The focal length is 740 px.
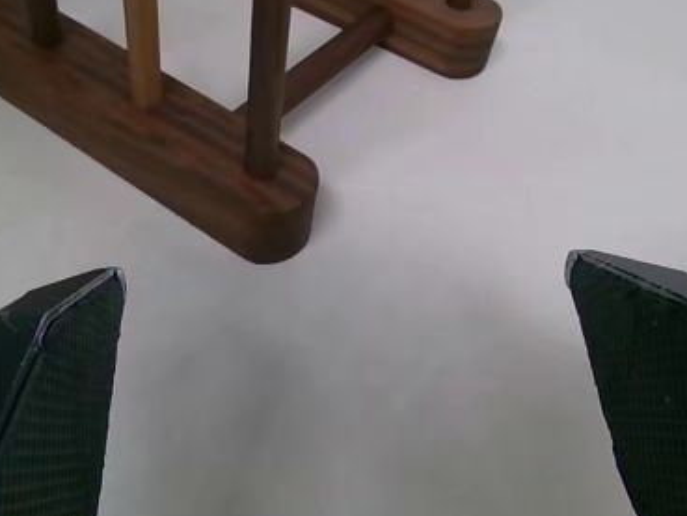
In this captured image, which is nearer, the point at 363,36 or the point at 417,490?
the point at 417,490

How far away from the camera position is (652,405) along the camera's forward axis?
85mm

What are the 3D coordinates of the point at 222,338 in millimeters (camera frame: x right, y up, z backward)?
(-26, -17, -154)

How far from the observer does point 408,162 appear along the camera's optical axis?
0.20 metres

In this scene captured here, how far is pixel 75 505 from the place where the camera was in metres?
0.08

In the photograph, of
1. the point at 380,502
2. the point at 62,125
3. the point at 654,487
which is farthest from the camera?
the point at 62,125

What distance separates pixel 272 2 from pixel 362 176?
0.07m

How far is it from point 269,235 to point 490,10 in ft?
0.38

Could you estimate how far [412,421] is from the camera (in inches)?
5.73

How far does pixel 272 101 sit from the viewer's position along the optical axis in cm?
15.1

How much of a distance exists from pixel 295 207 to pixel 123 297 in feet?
0.21

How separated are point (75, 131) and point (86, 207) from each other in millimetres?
23

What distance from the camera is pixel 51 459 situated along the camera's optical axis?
0.230ft

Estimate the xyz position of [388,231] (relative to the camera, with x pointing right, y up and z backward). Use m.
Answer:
(0.011, 0.006, -0.182)

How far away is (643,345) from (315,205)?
0.358 feet

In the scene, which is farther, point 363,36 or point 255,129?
point 363,36

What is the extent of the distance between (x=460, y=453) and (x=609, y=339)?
0.06 m

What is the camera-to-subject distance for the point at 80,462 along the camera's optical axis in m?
0.08

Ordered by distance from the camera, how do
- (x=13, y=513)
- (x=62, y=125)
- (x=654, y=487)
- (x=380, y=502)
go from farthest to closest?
(x=62, y=125)
(x=380, y=502)
(x=654, y=487)
(x=13, y=513)

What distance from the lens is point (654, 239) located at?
0.19m

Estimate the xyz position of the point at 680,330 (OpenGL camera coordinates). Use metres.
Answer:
(0.035, -0.007, -0.079)

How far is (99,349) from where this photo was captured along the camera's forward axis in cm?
8.9
